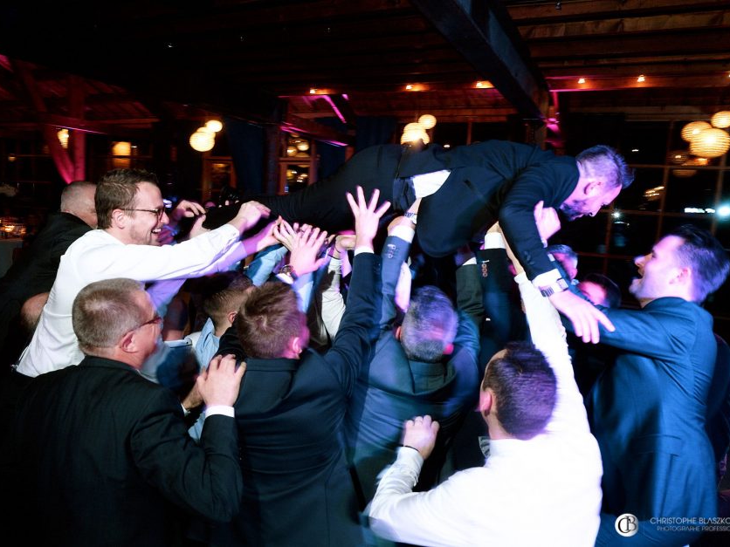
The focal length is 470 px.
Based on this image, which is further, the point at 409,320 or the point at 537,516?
the point at 409,320

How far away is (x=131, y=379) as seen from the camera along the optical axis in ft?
4.28

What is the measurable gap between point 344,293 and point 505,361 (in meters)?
2.06

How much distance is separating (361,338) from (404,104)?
7751 mm

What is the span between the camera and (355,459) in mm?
1970

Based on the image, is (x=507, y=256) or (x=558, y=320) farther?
(x=507, y=256)

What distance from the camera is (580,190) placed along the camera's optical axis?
6.78 feet

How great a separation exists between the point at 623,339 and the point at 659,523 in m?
0.63

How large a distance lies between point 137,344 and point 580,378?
2.22 metres

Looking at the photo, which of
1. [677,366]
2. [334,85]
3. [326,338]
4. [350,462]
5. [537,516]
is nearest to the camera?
[537,516]

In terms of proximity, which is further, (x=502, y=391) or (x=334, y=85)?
(x=334, y=85)

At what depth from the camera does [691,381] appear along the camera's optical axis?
5.41 ft

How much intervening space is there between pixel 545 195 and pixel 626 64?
4168mm

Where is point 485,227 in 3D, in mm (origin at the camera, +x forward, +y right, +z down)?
(2216, 565, -217)

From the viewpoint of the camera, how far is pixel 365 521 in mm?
1613

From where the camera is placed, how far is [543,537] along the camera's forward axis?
124cm

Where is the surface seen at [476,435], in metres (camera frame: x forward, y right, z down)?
(2.60, 0.61, 0.89)

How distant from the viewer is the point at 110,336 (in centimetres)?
136

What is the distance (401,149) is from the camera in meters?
2.12

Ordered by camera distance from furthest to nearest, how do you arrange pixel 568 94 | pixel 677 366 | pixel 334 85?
pixel 568 94
pixel 334 85
pixel 677 366

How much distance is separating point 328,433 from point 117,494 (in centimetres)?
62

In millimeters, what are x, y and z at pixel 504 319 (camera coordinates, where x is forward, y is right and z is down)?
(2458, 720, 240)

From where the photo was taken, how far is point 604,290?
274cm
